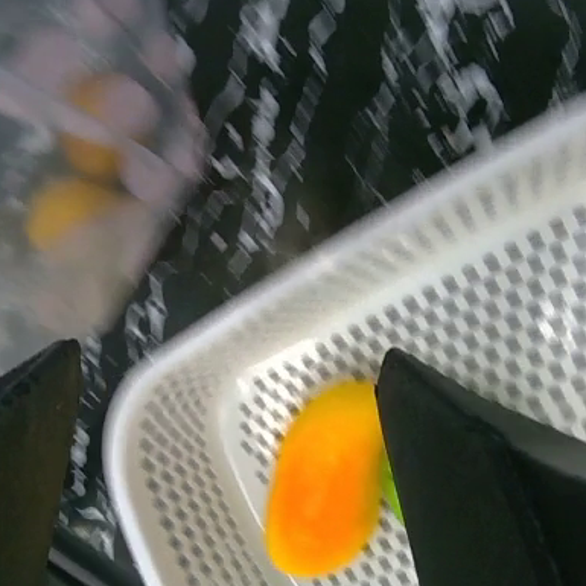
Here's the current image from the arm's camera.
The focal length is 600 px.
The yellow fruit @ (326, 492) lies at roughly 31 cm from the camera.
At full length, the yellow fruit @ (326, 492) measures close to 10 cm.
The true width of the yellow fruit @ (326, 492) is 6 cm.
